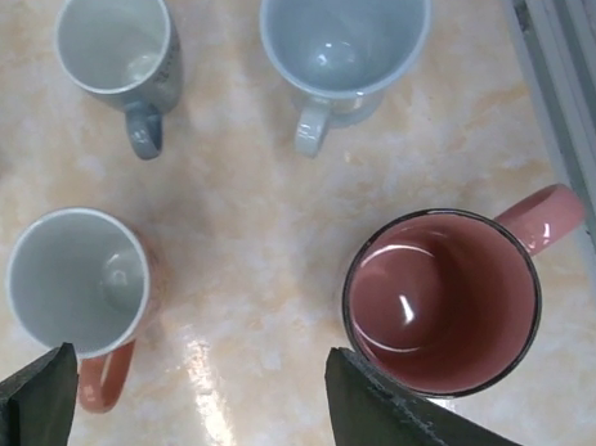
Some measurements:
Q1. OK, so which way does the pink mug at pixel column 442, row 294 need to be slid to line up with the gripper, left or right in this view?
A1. Left.

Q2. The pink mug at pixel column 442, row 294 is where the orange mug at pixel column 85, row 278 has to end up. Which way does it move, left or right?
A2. Right.

